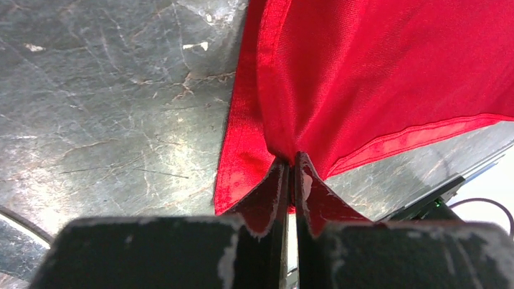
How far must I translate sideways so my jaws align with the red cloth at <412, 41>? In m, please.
0.068 meters right
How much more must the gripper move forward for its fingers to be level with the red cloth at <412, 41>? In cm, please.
approx. 6.3 centimeters
